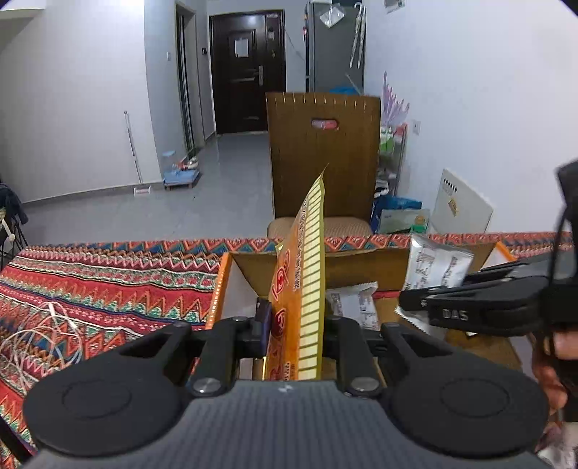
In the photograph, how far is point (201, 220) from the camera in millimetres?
1925

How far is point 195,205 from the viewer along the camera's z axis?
2.121 metres

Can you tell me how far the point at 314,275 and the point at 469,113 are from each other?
4.172ft

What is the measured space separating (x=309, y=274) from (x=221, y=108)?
4528 millimetres

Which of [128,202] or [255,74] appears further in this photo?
[255,74]

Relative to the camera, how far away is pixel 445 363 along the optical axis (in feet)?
0.199

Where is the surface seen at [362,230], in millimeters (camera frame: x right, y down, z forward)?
(262, -32, 917)

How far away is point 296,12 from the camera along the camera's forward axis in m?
3.068

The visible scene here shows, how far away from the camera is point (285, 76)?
372.9 cm

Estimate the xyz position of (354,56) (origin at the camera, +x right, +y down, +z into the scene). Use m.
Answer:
(0.663, -1.812, 2.154)

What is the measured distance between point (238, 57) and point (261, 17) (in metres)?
0.786

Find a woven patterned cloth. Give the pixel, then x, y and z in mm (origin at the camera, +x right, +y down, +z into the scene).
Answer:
[108,281], at (-252, 59, 319)

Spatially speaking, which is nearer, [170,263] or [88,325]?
[88,325]

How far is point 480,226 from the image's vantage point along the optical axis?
36.31 inches

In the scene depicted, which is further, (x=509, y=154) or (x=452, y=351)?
(x=509, y=154)

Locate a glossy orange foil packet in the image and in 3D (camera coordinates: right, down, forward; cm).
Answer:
(300,288), at (0.6, 2.1, 11.3)

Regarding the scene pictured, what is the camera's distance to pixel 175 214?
2.006 meters

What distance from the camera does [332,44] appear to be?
82.25 inches

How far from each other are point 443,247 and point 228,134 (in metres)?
4.462
